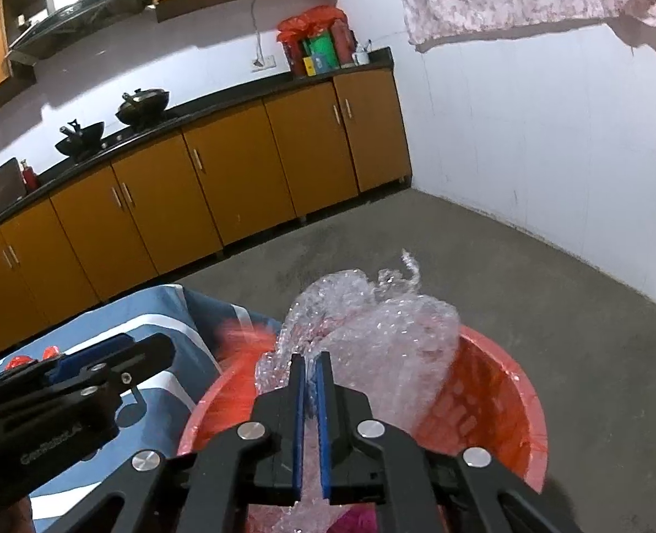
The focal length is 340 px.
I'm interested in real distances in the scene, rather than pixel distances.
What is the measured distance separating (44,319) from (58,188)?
761 millimetres

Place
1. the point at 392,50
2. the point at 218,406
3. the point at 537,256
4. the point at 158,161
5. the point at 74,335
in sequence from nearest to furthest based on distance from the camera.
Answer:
the point at 218,406, the point at 74,335, the point at 537,256, the point at 158,161, the point at 392,50

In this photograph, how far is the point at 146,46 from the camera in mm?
1551

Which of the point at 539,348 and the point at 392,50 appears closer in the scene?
the point at 539,348

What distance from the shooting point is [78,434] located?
0.250ft

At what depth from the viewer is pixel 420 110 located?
5.300 ft

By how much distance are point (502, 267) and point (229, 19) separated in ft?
6.840

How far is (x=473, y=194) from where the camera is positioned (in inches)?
60.24

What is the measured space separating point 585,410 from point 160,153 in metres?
1.847

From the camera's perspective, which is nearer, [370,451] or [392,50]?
[370,451]

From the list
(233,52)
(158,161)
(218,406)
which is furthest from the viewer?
(233,52)

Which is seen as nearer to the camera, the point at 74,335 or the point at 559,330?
the point at 74,335

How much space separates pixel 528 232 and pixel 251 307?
1.213 m

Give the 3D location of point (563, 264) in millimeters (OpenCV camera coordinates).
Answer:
(895, -16, 1067)

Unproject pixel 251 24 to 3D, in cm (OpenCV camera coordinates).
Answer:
(-46.4, -156.6, 174.4)

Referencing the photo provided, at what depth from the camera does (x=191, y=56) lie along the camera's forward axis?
1697 millimetres

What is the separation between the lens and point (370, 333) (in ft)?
0.471

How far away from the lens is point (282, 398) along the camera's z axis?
0.316 ft

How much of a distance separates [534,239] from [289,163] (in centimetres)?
122.0

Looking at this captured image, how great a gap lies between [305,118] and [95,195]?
1.117 meters

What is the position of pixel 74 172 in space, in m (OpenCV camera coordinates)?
(-1.202, -0.465, 1.246)

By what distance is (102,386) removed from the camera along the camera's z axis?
0.099 meters

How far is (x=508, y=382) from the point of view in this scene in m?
0.230
